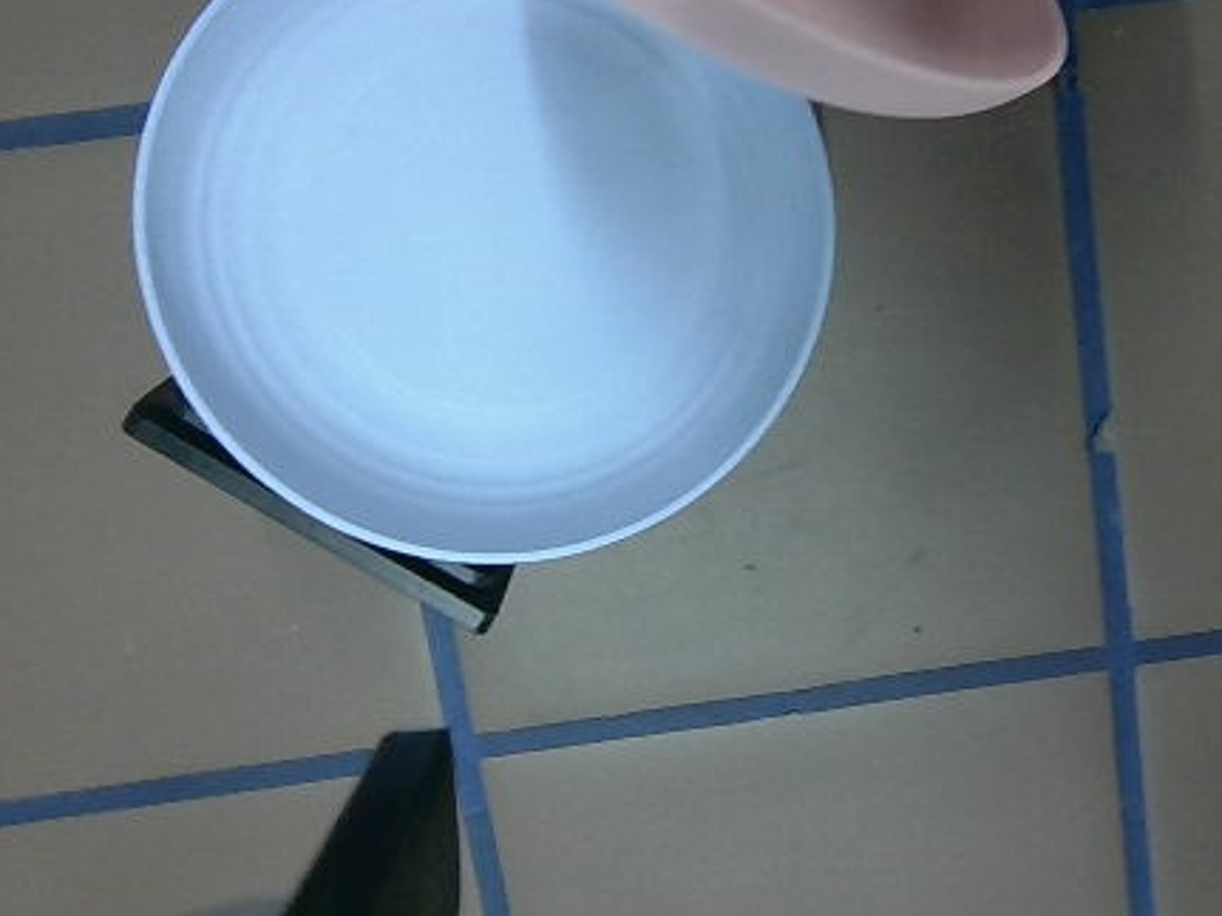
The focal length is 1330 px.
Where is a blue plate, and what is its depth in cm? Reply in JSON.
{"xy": [469, 228], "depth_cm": 43.2}
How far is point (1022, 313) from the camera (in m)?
0.472
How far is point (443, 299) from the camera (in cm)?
43.3
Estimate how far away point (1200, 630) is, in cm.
50.0
